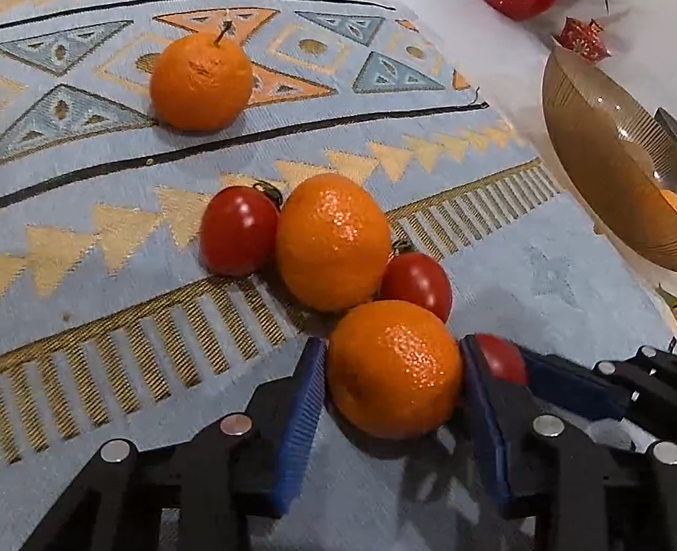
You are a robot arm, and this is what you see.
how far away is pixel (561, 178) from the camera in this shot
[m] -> Approximately 0.29 m.
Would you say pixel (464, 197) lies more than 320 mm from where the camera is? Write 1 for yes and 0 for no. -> 0
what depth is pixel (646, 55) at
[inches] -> Approximately 21 in.
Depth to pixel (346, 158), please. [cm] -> Approximately 19 cm.
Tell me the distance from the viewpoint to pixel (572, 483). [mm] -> Approximately 59 mm.
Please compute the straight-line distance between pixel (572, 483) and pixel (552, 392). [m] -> Approximately 0.09 m.
